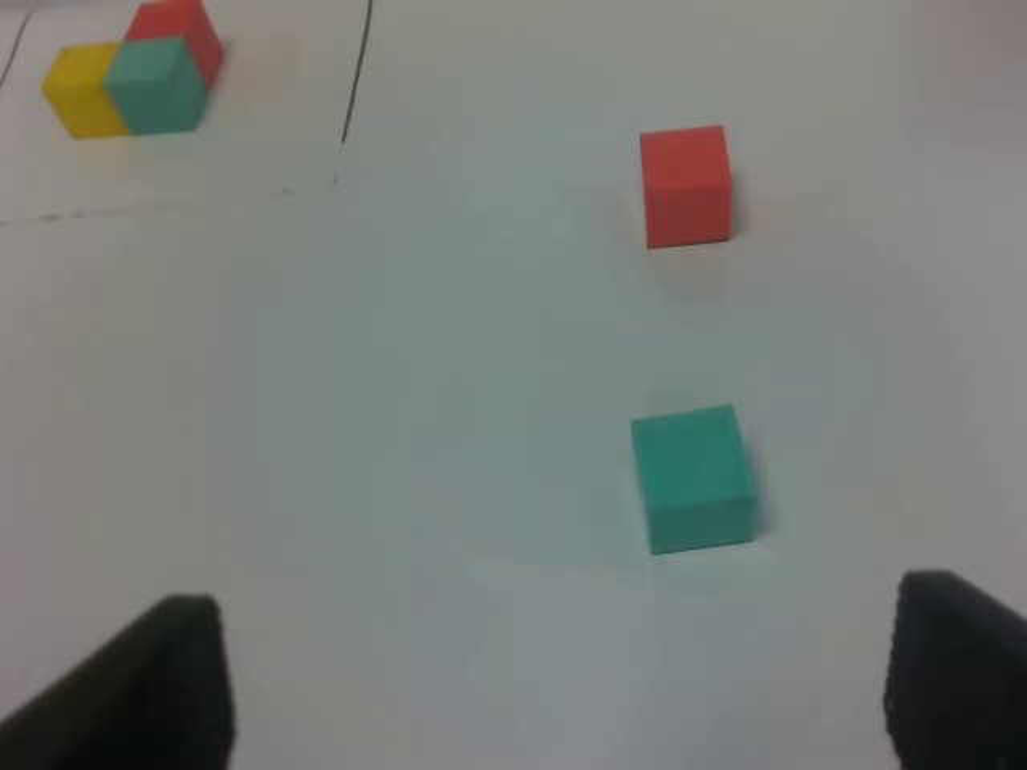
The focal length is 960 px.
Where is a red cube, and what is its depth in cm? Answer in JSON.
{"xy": [686, 183], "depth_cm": 45.3}
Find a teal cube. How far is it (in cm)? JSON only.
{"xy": [692, 475], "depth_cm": 36.6}
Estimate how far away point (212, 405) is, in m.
0.469
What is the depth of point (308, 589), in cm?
40.0
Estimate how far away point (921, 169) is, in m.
0.492
